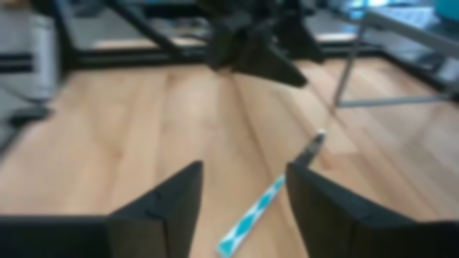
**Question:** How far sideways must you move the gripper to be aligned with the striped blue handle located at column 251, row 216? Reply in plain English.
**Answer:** Compared with the fingertips, the striped blue handle located at column 251, row 216 sits off to the side by 0.014 meters right.

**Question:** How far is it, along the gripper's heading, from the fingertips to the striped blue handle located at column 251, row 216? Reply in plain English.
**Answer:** The approach depth from the fingertips to the striped blue handle located at column 251, row 216 is about 0.101 meters.

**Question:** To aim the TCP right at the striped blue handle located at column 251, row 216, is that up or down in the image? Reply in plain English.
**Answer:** In the camera picture, the vertical way to aim at the striped blue handle located at column 251, row 216 is down.

